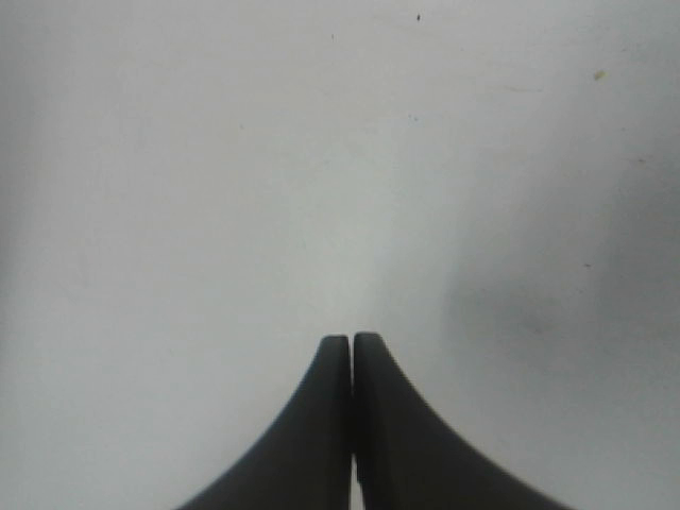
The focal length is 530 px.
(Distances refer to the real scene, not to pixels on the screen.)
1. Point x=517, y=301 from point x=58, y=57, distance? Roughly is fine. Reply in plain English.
Roughly 21 cm.
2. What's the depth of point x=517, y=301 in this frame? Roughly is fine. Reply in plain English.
Somewhere near 18 cm.
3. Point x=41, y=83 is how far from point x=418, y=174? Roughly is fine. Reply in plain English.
Just about 17 cm.
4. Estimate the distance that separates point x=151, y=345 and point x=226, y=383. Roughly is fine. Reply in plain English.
I get 4 cm.
